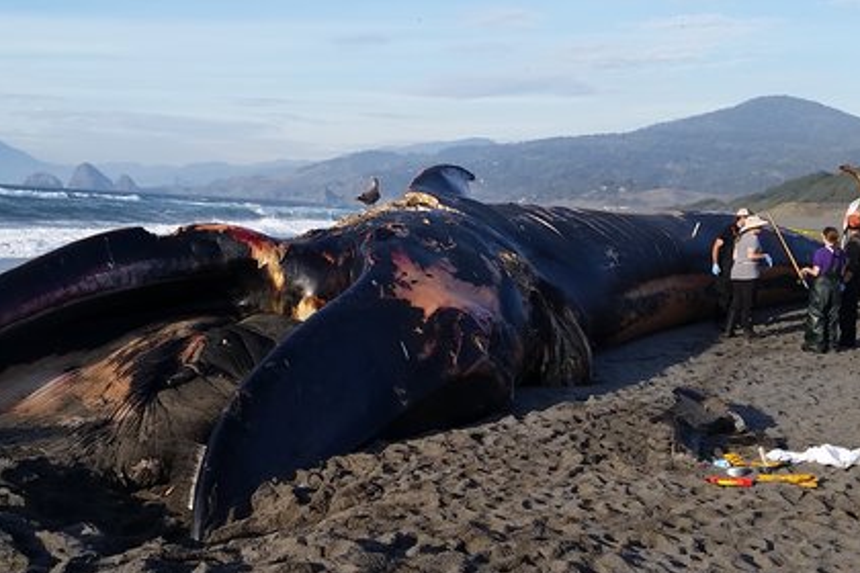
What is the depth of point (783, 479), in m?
5.80
